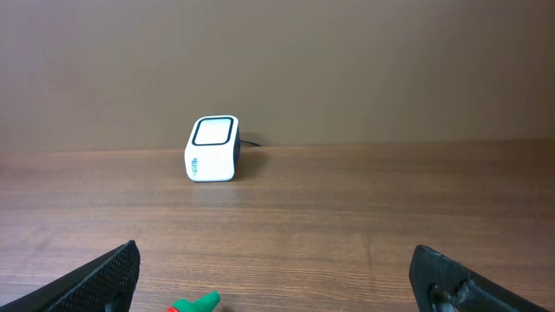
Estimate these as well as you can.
lateral correction for the white barcode scanner:
left
tool tip to the white barcode scanner along axis (millimeters):
386
